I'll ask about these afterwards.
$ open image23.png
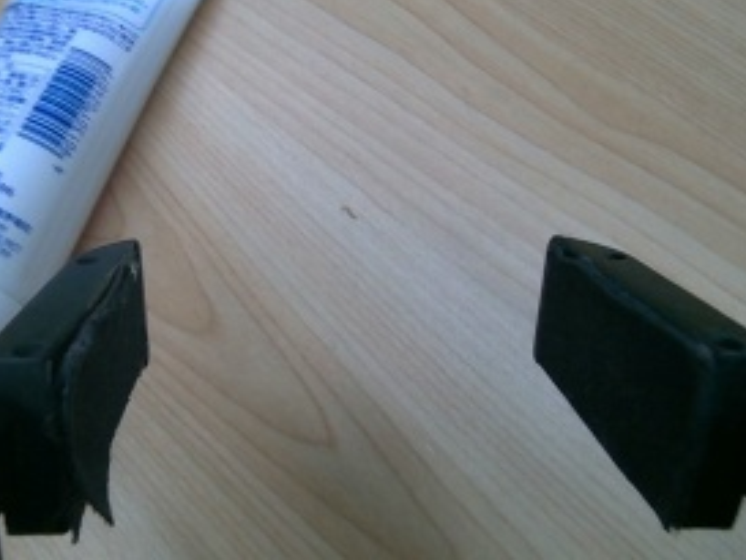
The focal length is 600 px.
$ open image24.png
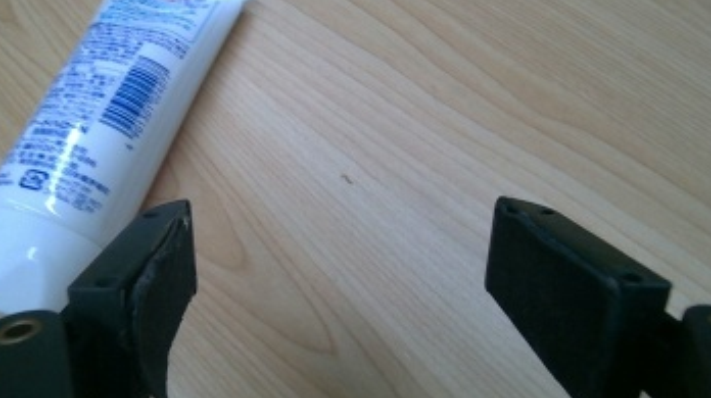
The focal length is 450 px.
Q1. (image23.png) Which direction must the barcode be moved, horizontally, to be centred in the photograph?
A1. right

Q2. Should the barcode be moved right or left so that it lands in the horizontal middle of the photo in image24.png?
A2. right

